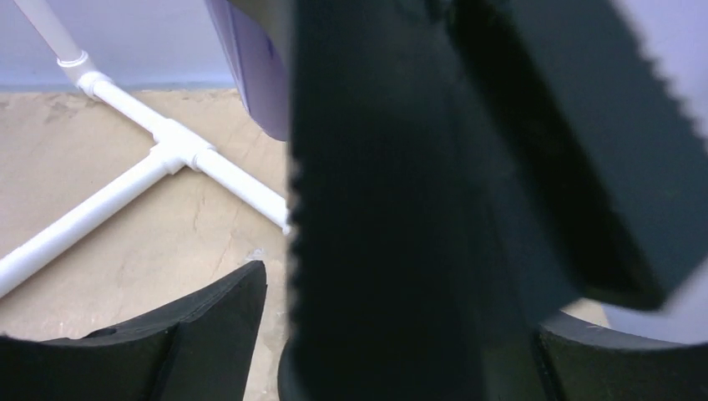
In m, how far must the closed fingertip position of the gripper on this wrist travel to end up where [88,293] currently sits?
0.30

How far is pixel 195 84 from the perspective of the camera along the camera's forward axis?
0.49 m

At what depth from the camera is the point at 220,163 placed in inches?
14.86

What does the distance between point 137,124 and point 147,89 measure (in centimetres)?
8.5

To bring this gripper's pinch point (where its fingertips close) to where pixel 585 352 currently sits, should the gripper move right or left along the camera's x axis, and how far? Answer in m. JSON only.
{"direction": "right", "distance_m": 0.039}

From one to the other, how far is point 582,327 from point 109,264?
387 mm

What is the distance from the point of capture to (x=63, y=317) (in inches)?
12.25

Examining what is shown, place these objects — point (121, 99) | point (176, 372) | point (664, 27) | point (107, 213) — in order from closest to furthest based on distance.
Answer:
point (176, 372), point (664, 27), point (107, 213), point (121, 99)

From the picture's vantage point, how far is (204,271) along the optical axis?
0.34 metres

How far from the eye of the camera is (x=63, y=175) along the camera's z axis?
15.52 inches

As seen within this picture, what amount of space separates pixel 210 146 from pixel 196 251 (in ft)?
0.38

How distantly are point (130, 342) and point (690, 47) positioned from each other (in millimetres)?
400

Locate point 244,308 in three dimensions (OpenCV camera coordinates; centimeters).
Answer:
(-3.8, 3.4, 11.9)

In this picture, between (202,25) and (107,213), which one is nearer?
(107,213)

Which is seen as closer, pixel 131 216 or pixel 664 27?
pixel 664 27

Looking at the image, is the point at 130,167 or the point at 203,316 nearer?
the point at 203,316

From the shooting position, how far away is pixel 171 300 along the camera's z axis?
32.3 cm

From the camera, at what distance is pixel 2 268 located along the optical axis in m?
0.30

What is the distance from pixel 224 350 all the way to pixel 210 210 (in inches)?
11.84

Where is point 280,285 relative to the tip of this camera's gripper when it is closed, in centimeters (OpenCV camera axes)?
(-7.3, 4.7, 18.7)

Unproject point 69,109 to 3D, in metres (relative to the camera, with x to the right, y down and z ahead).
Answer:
(-0.366, -0.120, 0.451)

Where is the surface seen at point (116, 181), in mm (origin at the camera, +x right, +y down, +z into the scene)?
(-243, -24, 358)

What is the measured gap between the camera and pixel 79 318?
0.31 meters

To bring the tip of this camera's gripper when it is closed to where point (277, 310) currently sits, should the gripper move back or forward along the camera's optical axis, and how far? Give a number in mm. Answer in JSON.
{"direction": "forward", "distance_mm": 174}

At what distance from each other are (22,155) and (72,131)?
0.05 meters

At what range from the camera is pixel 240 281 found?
0.12m

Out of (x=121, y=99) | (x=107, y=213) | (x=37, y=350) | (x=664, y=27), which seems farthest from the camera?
(x=121, y=99)
